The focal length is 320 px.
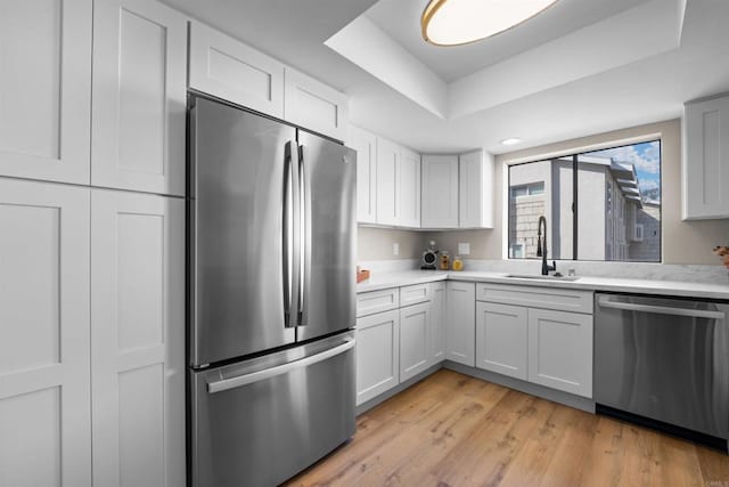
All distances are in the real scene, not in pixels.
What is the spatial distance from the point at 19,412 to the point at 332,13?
1.88m

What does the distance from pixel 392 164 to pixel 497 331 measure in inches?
69.4

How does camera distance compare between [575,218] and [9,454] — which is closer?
[9,454]

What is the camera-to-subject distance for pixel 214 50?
1.49m

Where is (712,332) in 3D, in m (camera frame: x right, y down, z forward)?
(2.05, 0.52, 1.90)

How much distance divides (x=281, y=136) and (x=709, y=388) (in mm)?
2819

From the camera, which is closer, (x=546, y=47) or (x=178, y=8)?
(x=178, y=8)

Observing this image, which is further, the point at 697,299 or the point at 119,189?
the point at 697,299

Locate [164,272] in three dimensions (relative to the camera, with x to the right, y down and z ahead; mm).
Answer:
(-815, 116, 1317)

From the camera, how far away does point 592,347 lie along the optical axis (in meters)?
2.31

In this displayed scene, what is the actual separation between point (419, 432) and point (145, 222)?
6.40 feet

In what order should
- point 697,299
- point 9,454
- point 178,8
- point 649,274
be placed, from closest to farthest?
point 9,454
point 178,8
point 697,299
point 649,274

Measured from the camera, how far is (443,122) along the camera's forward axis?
102 inches

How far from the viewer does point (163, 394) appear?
1312mm

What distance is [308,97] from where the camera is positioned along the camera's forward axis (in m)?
1.88

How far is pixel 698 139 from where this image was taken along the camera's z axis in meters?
2.22

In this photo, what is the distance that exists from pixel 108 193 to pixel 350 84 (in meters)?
1.43

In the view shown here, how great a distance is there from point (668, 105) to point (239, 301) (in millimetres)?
3116

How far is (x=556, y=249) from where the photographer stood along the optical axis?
3262 millimetres

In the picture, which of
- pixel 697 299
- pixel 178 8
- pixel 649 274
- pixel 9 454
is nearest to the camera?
pixel 9 454

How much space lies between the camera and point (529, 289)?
259cm

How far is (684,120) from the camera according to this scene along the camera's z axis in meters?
2.32

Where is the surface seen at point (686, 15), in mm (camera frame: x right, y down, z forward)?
(1405, -995, 1411)
